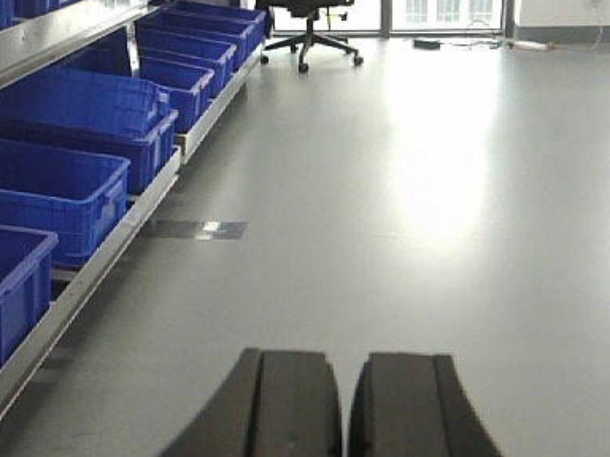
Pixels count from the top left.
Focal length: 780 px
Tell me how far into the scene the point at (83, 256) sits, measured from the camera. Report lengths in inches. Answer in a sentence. From the lens, the point at (83, 256) is about 64.2 inches away.
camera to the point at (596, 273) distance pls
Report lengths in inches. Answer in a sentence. The camera sees the point at (596, 273) at a depth of 86.6 inches.
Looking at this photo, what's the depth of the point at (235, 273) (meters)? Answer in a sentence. The camera sees the point at (235, 273) at a depth of 2.268 meters.
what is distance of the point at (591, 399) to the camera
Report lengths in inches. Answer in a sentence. Measured from the camera, the point at (591, 399) is 65.4 inches away.
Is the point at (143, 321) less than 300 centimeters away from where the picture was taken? yes
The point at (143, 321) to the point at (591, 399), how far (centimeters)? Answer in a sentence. The distance of the point at (143, 321) from the point at (591, 399) is about 108.0 centimeters.
